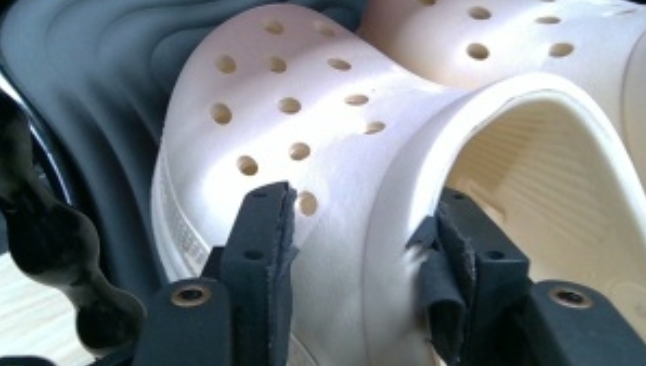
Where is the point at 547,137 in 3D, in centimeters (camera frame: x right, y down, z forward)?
(5.5, -1.1, 11.7)

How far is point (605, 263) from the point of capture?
0.12 metres

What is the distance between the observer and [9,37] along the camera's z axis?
0.24m

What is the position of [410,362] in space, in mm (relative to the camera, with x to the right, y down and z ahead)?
(16, 32, 83)

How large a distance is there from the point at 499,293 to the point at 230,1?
0.850ft

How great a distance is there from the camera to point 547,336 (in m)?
0.06

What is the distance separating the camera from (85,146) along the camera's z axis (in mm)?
221

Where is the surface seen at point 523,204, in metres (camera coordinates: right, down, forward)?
(0.062, 0.007, 0.147)

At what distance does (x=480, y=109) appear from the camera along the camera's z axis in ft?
0.31

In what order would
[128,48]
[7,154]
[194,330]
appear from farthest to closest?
[128,48] → [7,154] → [194,330]

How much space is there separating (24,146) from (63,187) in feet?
0.42

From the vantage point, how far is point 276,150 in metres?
0.14

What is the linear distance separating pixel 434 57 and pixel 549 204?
2.93 inches

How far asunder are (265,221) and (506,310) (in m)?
0.04

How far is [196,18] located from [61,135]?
10.5 cm

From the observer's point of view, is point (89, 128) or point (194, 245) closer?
point (194, 245)

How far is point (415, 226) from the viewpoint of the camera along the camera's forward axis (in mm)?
88

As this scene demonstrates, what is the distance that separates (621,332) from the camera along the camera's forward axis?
6.3 centimetres

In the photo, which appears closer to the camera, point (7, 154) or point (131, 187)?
point (7, 154)

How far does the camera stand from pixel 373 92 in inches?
6.10

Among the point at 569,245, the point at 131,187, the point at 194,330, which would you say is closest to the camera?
the point at 194,330

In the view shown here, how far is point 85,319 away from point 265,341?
48mm

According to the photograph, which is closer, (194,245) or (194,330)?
(194,330)
